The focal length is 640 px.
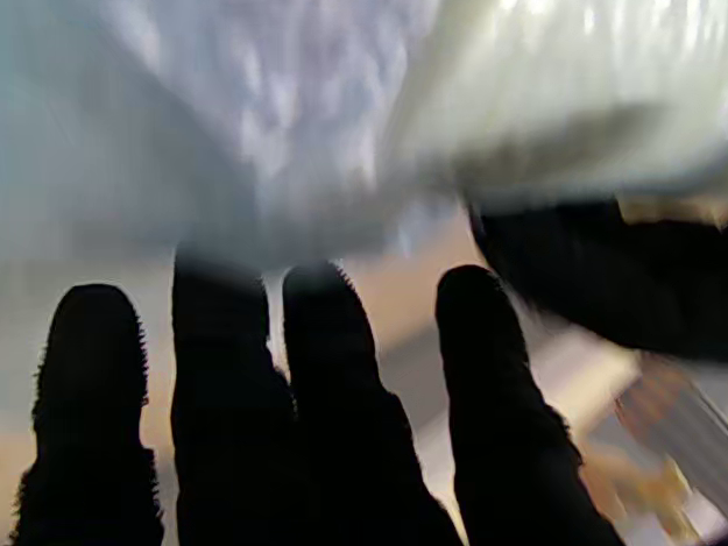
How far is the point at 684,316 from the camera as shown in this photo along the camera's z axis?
145 mm

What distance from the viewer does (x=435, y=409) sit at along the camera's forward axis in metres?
0.521

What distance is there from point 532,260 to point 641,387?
549 mm

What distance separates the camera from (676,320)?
146 millimetres

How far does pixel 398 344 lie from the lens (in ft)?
1.831

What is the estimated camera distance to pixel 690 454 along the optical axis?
0.590 meters

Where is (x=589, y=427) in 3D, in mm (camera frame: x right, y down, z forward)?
(200, 136, 567)

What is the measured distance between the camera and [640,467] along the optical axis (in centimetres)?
55.3

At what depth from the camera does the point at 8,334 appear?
0.197 meters

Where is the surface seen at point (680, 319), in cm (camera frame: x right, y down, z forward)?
(7.3, 1.1, 14.5)

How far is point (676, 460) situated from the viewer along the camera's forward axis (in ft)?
1.899

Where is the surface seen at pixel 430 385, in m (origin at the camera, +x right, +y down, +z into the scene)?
(0.056, 0.093, 0.539)

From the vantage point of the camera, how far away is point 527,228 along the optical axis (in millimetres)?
148
